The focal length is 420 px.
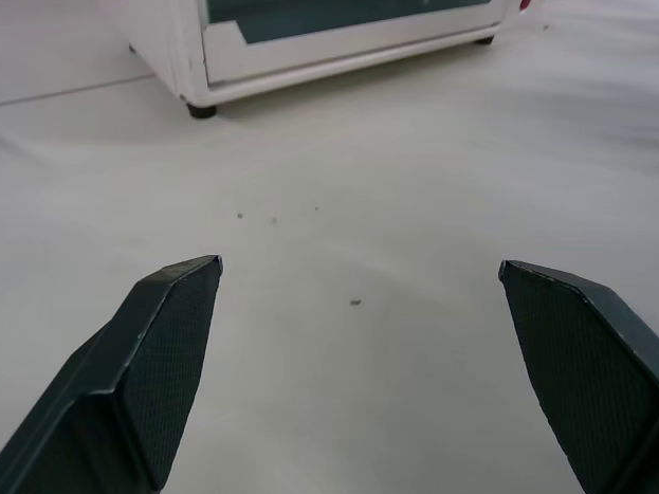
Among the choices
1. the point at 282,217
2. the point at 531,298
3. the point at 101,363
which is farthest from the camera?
the point at 282,217

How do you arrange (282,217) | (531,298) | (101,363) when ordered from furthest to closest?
(282,217) > (531,298) > (101,363)

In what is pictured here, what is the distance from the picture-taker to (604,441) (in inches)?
2.56

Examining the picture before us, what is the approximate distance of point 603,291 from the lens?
7.4 centimetres

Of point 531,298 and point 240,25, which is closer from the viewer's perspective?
point 531,298

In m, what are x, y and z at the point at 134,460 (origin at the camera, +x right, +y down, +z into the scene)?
(-0.029, 0.032, 0.062)

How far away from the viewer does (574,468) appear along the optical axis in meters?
0.071

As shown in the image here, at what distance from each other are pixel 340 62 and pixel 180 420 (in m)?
0.253

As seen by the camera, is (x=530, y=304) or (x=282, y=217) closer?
(x=530, y=304)

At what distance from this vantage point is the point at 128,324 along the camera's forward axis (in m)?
0.065

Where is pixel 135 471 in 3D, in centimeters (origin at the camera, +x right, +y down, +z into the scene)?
(-3.0, 3.5, 6.4)

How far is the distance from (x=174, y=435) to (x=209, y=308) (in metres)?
0.030

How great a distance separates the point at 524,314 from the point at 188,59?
21.5cm

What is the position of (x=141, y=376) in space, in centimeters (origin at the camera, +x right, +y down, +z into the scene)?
(-2.8, 1.9, 6.2)

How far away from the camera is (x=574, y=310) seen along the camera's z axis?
7.3 cm

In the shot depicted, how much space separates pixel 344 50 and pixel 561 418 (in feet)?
0.831

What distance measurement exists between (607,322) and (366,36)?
25.7 centimetres

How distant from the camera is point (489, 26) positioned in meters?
0.339

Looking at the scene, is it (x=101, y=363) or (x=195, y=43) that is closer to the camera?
(x=101, y=363)

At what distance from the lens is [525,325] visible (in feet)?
0.297

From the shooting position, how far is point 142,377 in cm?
6.2

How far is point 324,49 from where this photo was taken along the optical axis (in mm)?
261

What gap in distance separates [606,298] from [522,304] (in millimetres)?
22
